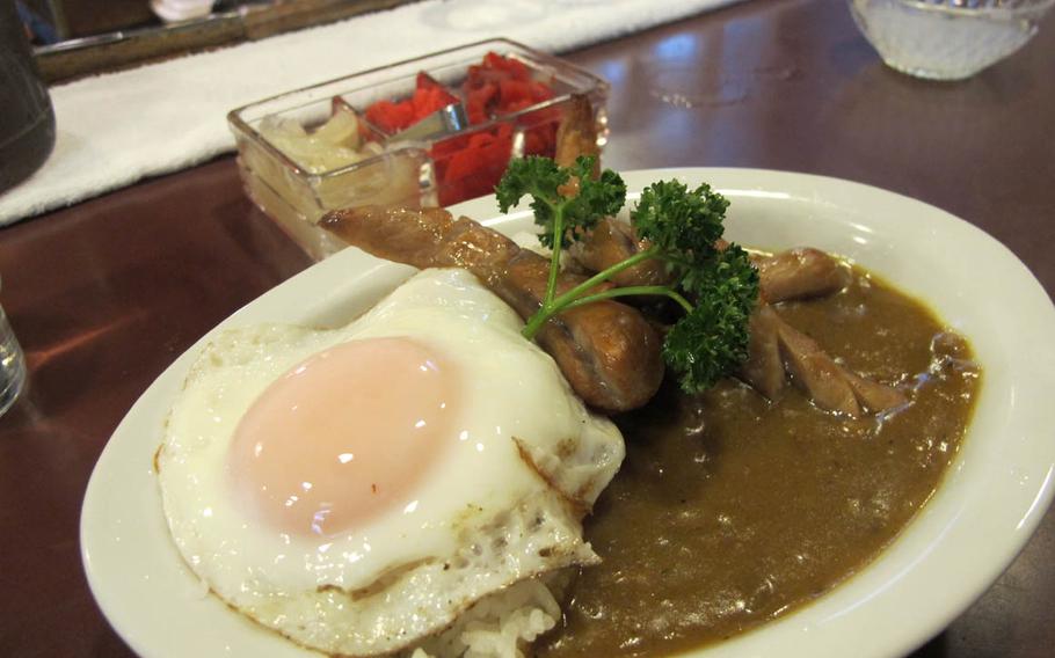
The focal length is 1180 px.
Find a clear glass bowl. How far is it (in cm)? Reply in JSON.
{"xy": [394, 154], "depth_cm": 33.8}
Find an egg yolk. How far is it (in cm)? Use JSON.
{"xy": [343, 436], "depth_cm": 22.1}
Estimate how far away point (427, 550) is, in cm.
21.2
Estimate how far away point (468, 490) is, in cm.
21.5
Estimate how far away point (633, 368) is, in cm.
24.0
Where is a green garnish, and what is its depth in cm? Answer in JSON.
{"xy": [671, 245], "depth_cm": 24.2}
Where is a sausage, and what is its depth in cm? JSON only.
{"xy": [519, 280], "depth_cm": 25.8}
